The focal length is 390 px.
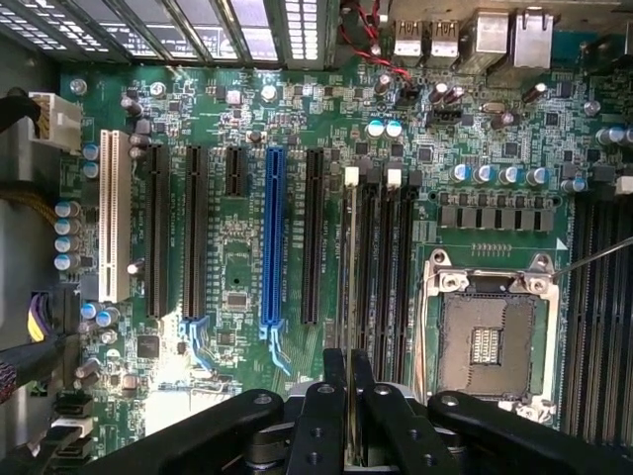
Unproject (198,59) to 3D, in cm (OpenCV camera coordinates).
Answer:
(-6.0, -9.3, 19.7)

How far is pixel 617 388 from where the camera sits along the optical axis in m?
0.209

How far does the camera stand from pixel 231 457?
0.297 ft

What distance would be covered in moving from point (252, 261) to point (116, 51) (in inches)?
4.88

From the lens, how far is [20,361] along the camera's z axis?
0.143 metres

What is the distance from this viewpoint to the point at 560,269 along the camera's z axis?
8.16 inches

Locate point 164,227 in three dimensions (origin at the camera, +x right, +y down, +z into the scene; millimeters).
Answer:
(-79, -8, 202)

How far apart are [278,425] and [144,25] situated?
167 millimetres

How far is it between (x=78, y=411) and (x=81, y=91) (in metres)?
0.168

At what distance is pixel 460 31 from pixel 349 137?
0.241 ft

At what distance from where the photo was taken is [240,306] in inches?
8.22

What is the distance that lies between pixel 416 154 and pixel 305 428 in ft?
0.518

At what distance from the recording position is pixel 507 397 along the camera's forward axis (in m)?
0.209

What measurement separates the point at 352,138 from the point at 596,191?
0.415 feet

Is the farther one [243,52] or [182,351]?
[182,351]

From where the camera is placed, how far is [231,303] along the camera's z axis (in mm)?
209

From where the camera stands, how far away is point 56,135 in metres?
0.184

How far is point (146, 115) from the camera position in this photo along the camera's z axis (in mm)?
203

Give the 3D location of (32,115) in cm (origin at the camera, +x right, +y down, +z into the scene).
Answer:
(-11.8, -5.3, 16.0)
